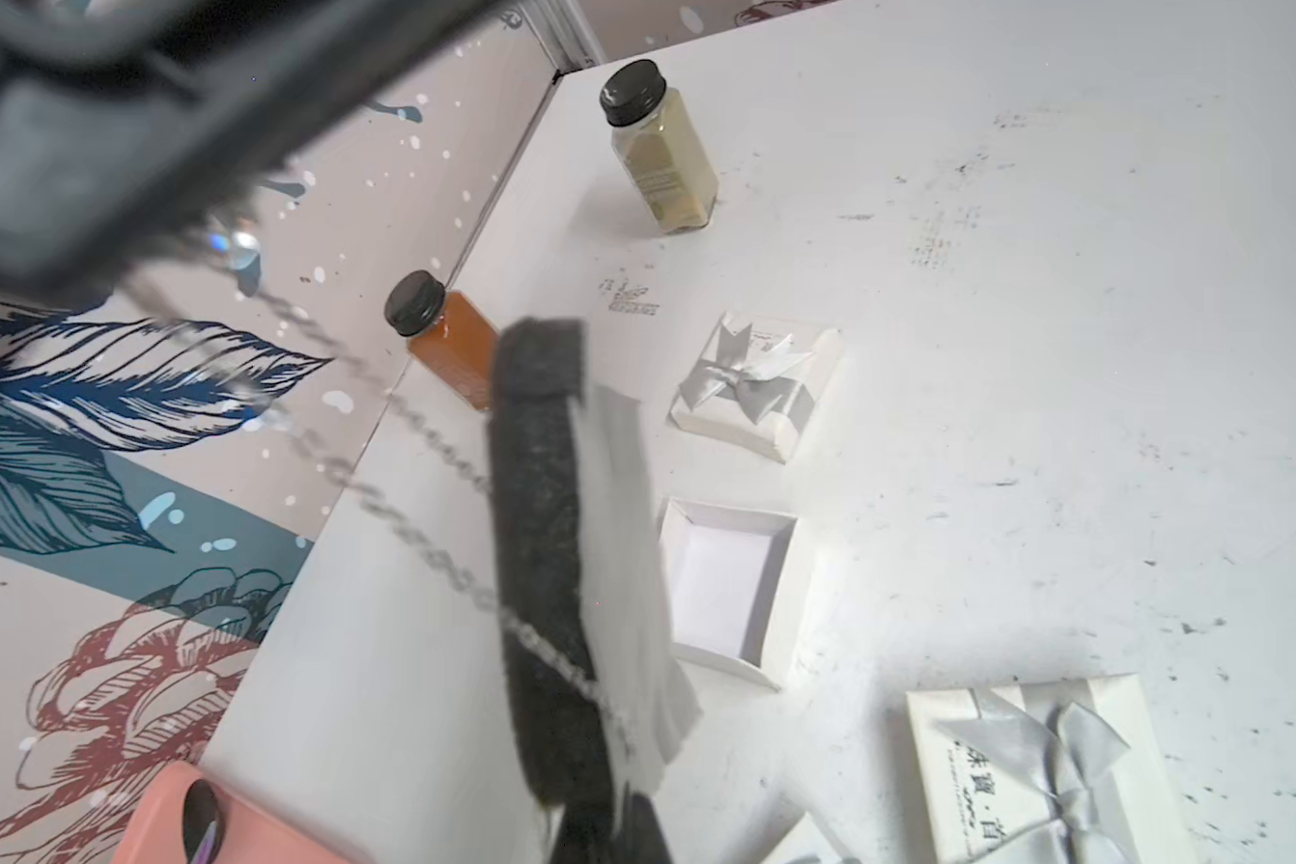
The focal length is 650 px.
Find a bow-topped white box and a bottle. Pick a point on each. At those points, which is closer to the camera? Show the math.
Bow-topped white box: at (1068, 860), depth ≈ 20.1 cm
Bottle: at (656, 144), depth ≈ 42.7 cm
Comparison: 20.1 < 42.7
Answer: bow-topped white box
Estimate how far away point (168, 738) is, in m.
0.500
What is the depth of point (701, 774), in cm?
30.6
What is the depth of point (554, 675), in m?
0.080
